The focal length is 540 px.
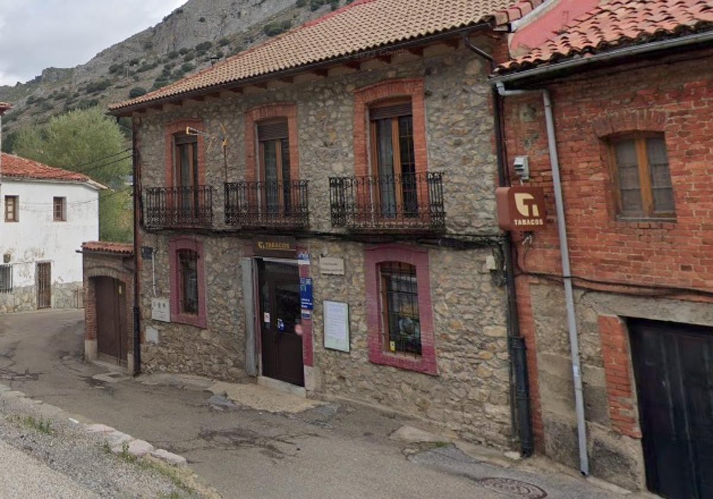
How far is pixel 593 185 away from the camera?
6.42 m

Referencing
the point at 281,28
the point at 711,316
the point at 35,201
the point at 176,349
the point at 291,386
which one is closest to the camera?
the point at 711,316

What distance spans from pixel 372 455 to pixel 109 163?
32.1 m

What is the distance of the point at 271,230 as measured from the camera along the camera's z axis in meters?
10.1

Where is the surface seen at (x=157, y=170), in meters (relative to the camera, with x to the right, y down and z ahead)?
(-4.69, -1.86, 12.62)

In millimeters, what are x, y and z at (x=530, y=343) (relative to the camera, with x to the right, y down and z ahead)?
(2321, 1250, 7145)

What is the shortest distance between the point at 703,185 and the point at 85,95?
72958mm

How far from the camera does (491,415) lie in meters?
7.45

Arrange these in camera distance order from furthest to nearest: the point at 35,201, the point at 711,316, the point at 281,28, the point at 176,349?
the point at 281,28, the point at 35,201, the point at 176,349, the point at 711,316

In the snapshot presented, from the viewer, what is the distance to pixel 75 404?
10.2 metres

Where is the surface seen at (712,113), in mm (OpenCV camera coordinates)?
(3635, -1394, 5469)

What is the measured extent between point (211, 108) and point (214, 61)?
6530 mm

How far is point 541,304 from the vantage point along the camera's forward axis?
701cm

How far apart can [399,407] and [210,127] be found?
7.03m

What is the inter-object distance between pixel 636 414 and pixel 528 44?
4.83m

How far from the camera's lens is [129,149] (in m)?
33.5

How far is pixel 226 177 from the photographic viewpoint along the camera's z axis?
11.1 m

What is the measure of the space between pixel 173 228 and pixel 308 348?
4.47 metres

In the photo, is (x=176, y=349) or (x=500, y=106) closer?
(x=500, y=106)

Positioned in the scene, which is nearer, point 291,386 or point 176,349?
point 291,386

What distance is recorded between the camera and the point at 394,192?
28.3 feet

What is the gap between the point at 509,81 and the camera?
6.70 metres
